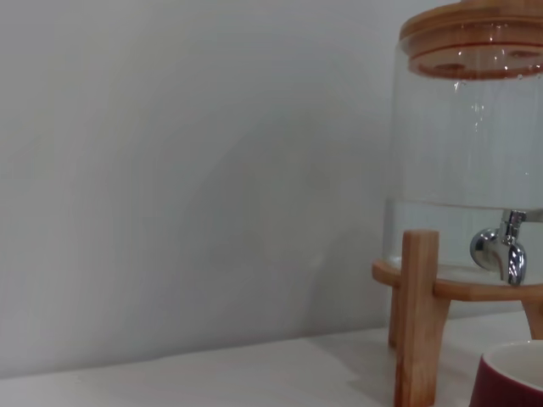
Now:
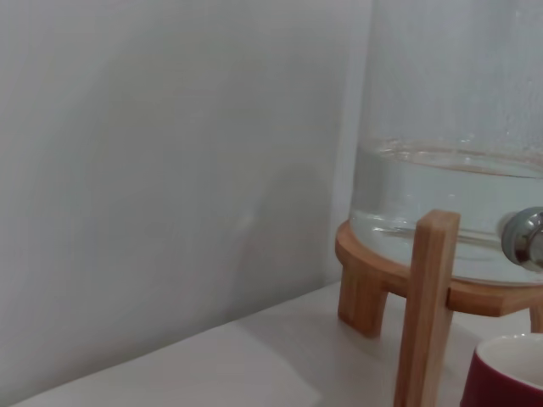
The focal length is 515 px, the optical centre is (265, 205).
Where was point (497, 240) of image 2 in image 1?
[469, 253]
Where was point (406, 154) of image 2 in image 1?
[410, 199]
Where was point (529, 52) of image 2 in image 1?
[491, 133]
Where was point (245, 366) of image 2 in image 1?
[307, 359]
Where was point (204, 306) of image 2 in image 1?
[283, 323]
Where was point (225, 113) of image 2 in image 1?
[302, 184]
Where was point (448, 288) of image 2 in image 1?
[433, 282]
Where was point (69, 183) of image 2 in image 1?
[199, 221]
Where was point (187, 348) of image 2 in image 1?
[268, 347]
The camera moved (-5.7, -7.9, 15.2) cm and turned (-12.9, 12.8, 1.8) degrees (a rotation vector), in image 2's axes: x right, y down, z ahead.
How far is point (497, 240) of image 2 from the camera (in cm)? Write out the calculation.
In image 1: (469, 253)
Lens distortion: small
With the camera's turn undone = (469, 253) rotated by (12.9, -12.8, -1.8) degrees = (345, 132)
Disparity in x = 345 − 497 = -152 px
Pixels from centre = 345 − 265 = 80 px
Depth = (focal length × move right − pixels from centre × move ahead) / disparity = (515 × (-5.7) − 80 × 15.2) / (-152) = (-2935.5 − 1216) / (-152) = -4151.5 / (-152) = 27.3 cm
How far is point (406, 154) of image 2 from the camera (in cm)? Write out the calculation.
In image 1: (410, 199)
Lens distortion: small
With the camera's turn undone = (410, 199) rotated by (12.9, -12.8, -1.8) degrees = (291, 80)
Disparity in x = 291 − 406 = -115 px
Pixels from centre = 291 − 265 = 26 px
Depth = (focal length × move right − pixels from centre × move ahead) / disparity = (515 × (-5.7) − 26 × 15.2) / (-115) = (-2935.5 − 395.2) / (-115) = -3330.7 / (-115) = 29.0 cm
